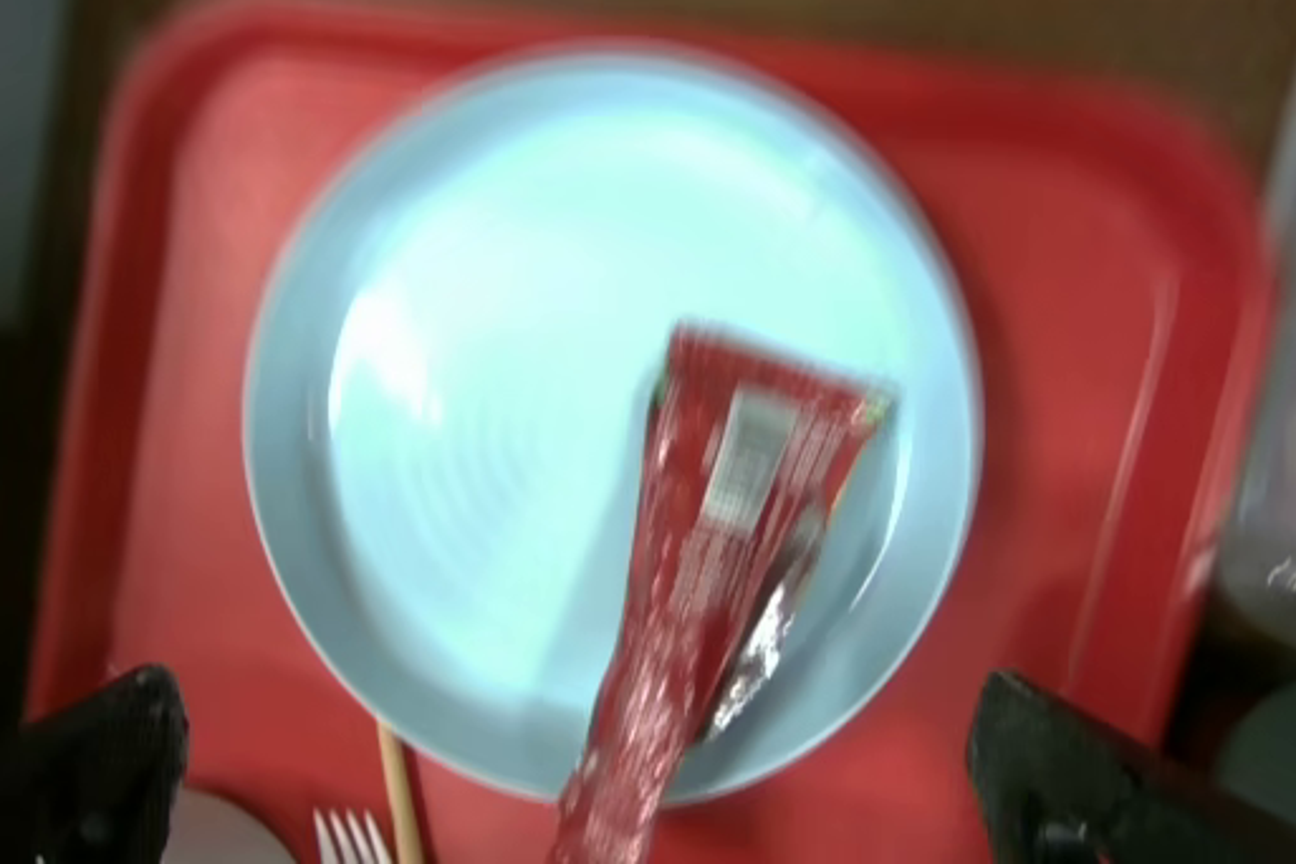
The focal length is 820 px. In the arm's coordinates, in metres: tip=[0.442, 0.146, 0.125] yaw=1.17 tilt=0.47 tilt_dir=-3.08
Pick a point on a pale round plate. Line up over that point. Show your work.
Pale round plate: at (615, 193)
Spot straight below the gripper: (675, 544)
Error right in the picture ≈ -0.019 m
Error up in the picture ≈ 0.091 m
Picture right, in the arm's axes = (cos(yaw), sin(yaw)) = (cos(1.17), sin(1.17)) = (0.390, 0.921)
Picture up, in the arm's axes = (-sin(yaw), cos(yaw)) = (-0.921, 0.390)
Move = error right × picture right + error up × picture up = -0.019 × (0.390, 0.921) + 0.091 × (-0.921, 0.390) = (-0.091, 0.018) m
Goal = tip + move = (0.442, 0.146) + (-0.091, 0.018) = (0.351, 0.164) m
Length of the move = √((-0.091)² + 0.018²) = 0.093 m
Lined up before the move (within 0.02 m)? 0.093 ≥ 0.02, so no
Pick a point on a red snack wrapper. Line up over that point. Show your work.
Red snack wrapper: at (761, 423)
Spot straight below the gripper: (675, 544)
Error right in the picture ≈ 0.020 m
Error up in the picture ≈ 0.029 m
Picture right, in the arm's axes = (cos(yaw), sin(yaw)) = (cos(1.17), sin(1.17)) = (0.390, 0.921)
Picture up, in the arm's axes = (-sin(yaw), cos(yaw)) = (-0.921, 0.390)
Move = error right × picture right + error up × picture up = 0.020 × (0.390, 0.921) + 0.029 × (-0.921, 0.390) = (-0.019, 0.030) m
Goal = tip + move = (0.442, 0.146) + (-0.019, 0.030) = (0.423, 0.176) m
Length of the move = √((-0.019)² + 0.030²) = 0.036 m
Lined up before the move (within 0.02 m)? 0.036 ≥ 0.02, so no
